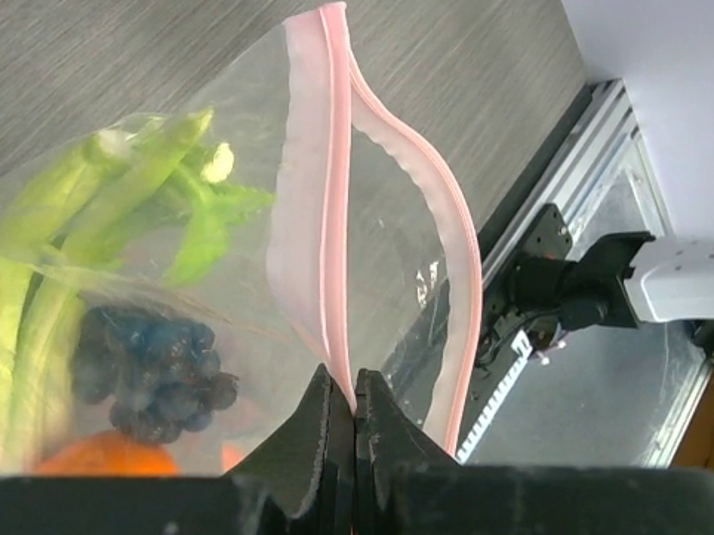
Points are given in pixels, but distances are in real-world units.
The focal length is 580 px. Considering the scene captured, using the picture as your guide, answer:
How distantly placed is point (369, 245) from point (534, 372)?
11.70 inches

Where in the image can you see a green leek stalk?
[2, 317]

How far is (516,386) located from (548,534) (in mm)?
657

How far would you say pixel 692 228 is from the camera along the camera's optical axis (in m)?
0.843

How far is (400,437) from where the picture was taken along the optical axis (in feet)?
0.304

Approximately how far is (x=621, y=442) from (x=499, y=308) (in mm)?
385

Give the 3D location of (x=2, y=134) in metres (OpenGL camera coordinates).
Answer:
(-0.199, 0.075, -0.331)

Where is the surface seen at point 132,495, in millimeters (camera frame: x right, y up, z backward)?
(-13, -13, -33)

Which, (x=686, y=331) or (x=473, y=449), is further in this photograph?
(x=686, y=331)

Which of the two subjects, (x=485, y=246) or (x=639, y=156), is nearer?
(x=485, y=246)

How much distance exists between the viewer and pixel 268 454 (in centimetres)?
8.6

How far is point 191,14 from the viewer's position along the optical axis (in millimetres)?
394

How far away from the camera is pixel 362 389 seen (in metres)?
0.120

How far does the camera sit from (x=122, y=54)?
1.208ft

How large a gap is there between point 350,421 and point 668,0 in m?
0.710

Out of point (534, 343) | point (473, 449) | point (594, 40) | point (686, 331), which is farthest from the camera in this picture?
point (686, 331)

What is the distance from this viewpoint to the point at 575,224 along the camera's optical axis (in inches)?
27.51

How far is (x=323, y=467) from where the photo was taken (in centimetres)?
8.0
